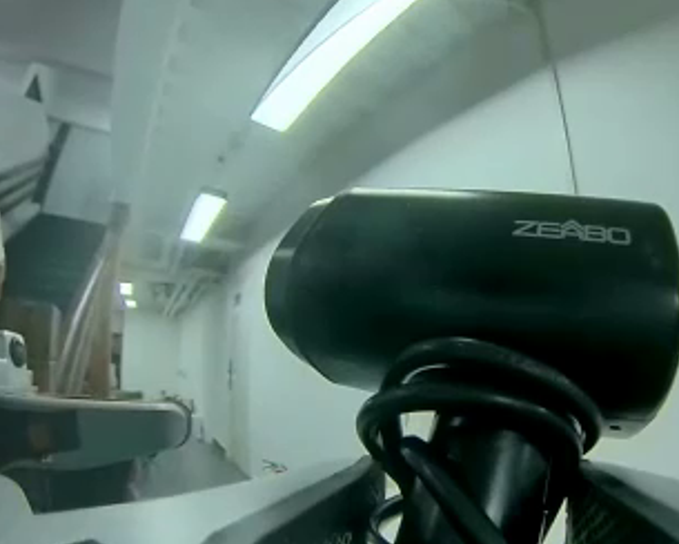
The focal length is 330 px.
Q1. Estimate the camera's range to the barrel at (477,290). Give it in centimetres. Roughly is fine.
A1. About 9cm.

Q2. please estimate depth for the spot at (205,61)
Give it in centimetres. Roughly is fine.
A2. About 167cm.

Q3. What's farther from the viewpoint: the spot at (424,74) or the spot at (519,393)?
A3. The spot at (424,74).

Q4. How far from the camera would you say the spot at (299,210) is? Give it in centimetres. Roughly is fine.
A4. About 254cm.

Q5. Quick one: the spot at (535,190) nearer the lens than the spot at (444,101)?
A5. Yep.

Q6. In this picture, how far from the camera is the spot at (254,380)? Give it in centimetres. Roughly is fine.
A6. About 290cm.

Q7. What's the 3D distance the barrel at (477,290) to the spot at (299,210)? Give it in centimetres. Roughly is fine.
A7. About 251cm.

